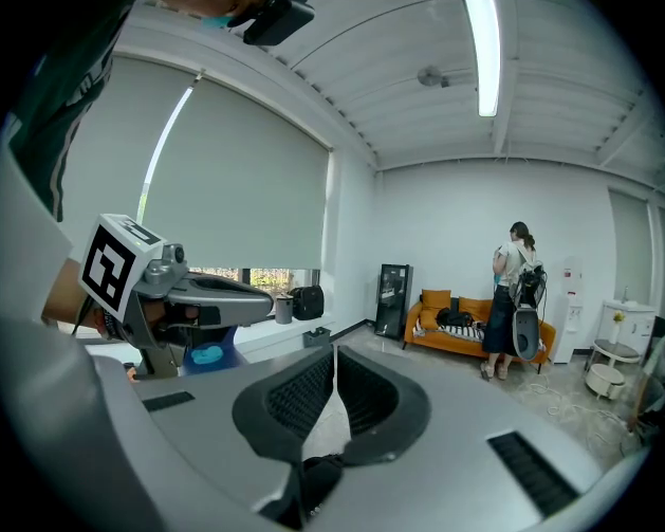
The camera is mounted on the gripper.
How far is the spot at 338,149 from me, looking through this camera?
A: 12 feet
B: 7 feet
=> B
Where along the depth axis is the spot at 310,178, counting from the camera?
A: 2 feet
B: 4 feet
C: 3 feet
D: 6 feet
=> D
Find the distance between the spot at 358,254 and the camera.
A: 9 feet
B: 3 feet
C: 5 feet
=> A
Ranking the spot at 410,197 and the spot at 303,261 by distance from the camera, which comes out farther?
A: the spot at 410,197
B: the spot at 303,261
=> A
